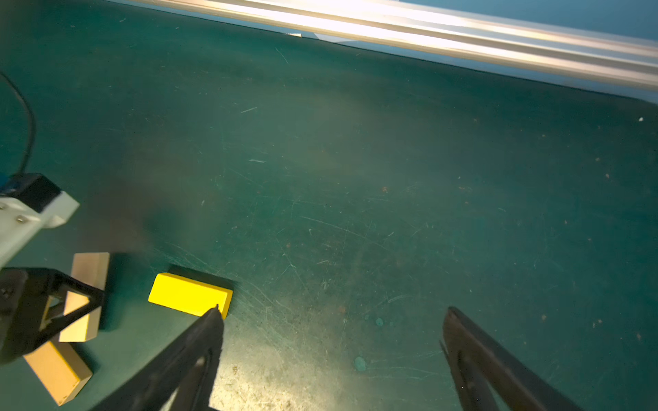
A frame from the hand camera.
**Question:** How far is the yellow block at [179, 293] displaced sideways from the gripper fingers?
**Answer:** 17.6 centimetres to the left

**Question:** Camera-to-yellow block at [179, 293] range?
**Answer:** 27.1 centimetres

